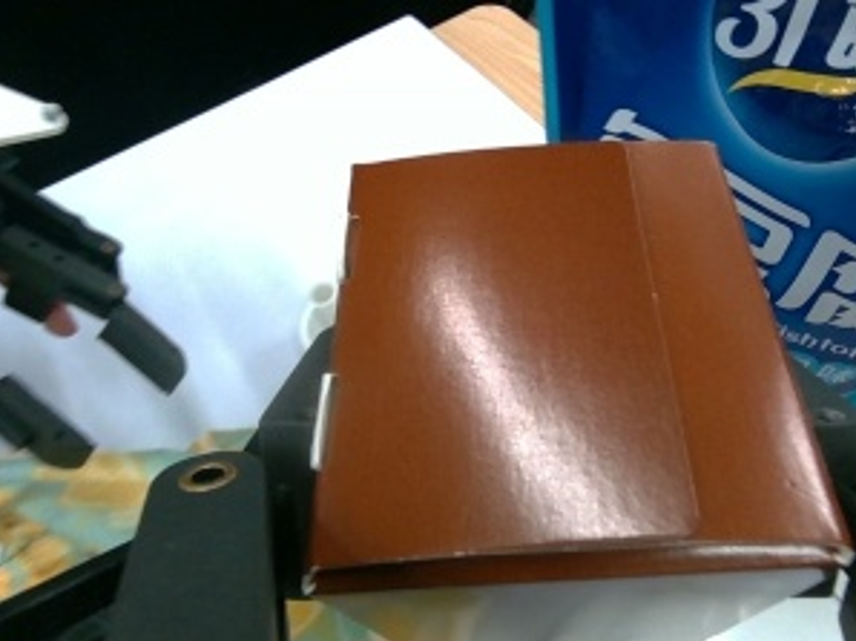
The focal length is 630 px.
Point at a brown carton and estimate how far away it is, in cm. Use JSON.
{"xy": [541, 357], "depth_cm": 7.9}
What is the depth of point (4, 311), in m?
0.40
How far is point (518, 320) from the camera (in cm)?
8.2
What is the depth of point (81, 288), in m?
0.26
